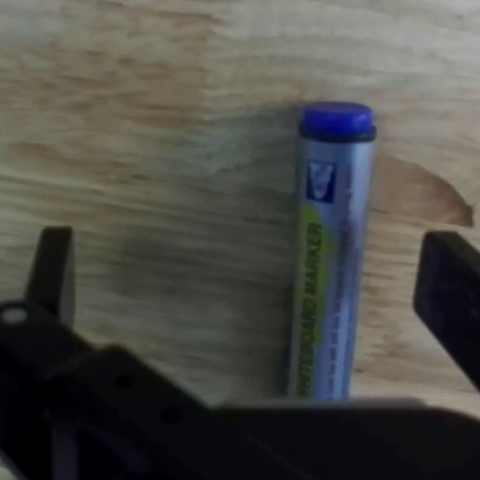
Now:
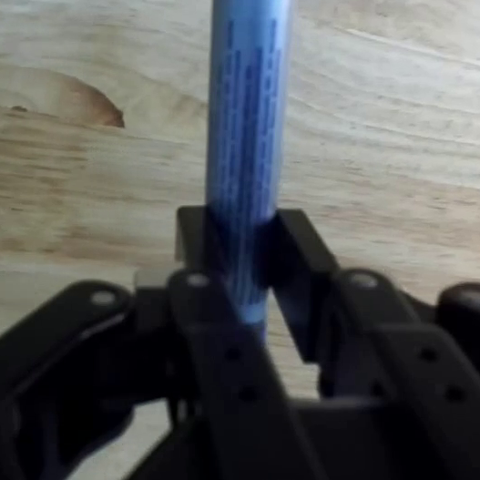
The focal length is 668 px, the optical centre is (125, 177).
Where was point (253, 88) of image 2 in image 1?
moved
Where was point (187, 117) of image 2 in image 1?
out of view
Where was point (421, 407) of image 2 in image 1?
on the gripper
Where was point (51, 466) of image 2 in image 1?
on the gripper
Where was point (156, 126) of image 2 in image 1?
out of view
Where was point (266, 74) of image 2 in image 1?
moved
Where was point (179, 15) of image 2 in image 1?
out of view
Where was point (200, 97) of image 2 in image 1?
out of view
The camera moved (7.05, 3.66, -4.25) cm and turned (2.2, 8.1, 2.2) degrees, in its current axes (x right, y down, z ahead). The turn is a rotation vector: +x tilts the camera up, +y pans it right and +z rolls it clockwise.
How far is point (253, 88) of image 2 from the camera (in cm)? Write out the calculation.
Same point in image 1: it moved, so can't triangulate
Estimated depth ≈ 15.5 cm
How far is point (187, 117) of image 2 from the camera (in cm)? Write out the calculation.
Same point in image 1: out of view, so can't triangulate
Estimated depth ≈ 24.5 cm
